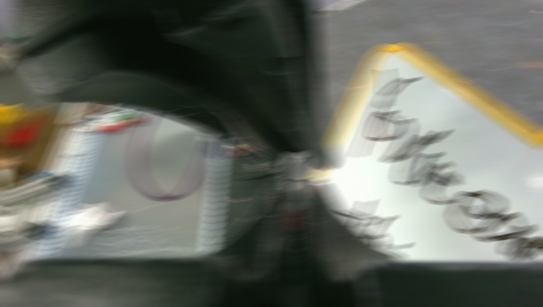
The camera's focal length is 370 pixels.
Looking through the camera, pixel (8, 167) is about 2.385 m away.
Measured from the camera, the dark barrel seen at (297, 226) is 0.109 m away.
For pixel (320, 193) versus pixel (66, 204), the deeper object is pixel (66, 204).
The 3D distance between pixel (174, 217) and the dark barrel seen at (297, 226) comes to 0.504 m.
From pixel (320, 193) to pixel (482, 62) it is 0.451 m.
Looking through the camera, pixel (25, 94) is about 3.523 m away.
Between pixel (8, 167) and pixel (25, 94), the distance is 1.441 m.
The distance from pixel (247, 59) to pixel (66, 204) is 0.753 m.
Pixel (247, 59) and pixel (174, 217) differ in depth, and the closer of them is pixel (247, 59).
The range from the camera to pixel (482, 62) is 0.464 m.
